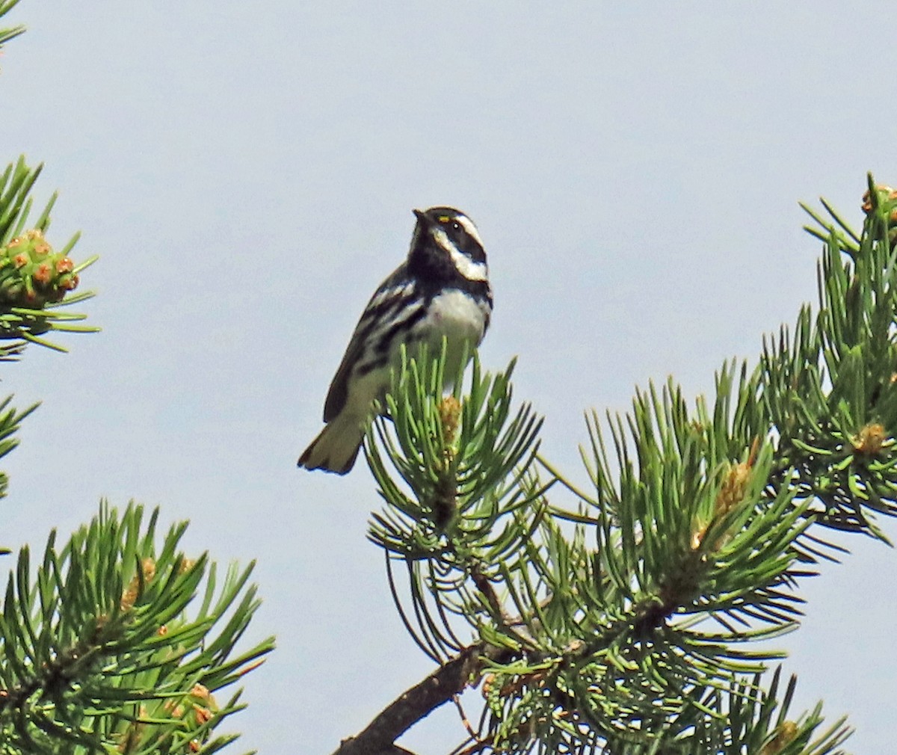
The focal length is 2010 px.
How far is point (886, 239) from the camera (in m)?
0.41
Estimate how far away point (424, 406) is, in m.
0.40
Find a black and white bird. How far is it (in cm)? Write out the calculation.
Position in the image: (407, 320)
Edges: (311, 467), (475, 225)
Span in pixels = √((475 - 311)² + (467 - 225)²) = 292 px
True span ≈ 10.8 cm
Distance from the camera = focal length · true span / span in pixels = 2010 · 10.8 / 292 = 74.3 cm
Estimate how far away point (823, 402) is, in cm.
40.5
